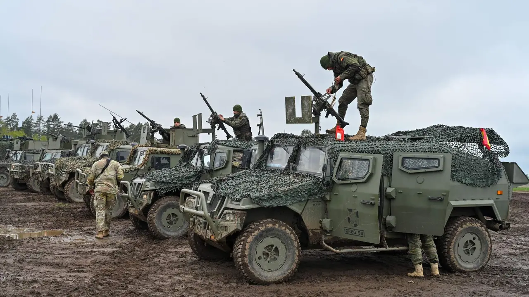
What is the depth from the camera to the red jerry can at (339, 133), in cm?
724.6
